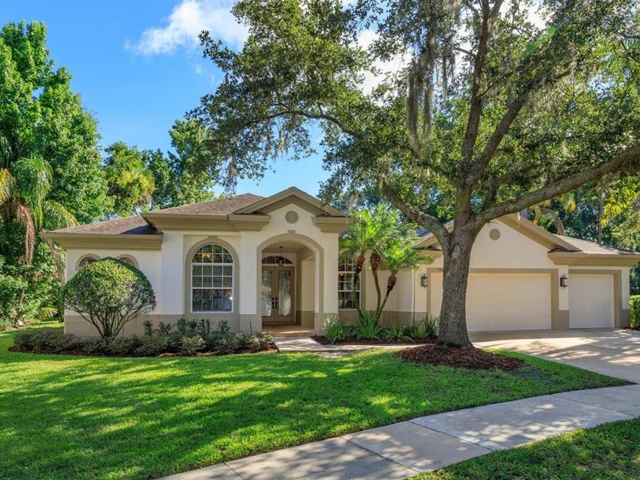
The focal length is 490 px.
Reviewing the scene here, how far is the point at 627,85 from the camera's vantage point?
35.1ft

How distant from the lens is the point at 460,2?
30.6ft

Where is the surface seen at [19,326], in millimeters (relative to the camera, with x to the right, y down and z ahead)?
(-12174, 3515, 19740)

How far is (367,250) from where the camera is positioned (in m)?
14.5

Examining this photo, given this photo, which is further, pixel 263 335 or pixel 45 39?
pixel 45 39

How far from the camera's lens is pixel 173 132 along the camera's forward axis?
31159 mm

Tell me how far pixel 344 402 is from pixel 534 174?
7.10 metres

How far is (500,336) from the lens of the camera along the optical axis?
50.2 feet

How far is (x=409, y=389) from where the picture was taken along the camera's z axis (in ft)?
25.1

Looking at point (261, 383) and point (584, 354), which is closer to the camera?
point (261, 383)

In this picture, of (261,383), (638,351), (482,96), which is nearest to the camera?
(261,383)

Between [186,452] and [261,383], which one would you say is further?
[261,383]

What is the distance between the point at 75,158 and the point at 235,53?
13372 millimetres

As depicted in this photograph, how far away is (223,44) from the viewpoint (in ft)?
37.3

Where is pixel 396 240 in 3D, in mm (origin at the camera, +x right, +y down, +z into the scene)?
(2227, -2, 14242)

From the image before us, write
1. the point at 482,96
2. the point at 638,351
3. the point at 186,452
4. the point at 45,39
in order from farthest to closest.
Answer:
the point at 45,39, the point at 638,351, the point at 482,96, the point at 186,452

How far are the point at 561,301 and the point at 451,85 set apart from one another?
33.7ft

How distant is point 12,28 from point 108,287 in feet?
51.2

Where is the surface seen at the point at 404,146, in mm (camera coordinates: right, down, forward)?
(1940, -2152, 11285)

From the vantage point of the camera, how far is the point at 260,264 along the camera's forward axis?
14647 millimetres

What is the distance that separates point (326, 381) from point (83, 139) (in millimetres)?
19035

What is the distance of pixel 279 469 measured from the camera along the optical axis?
4.65 metres

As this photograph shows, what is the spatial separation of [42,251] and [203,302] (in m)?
10.0
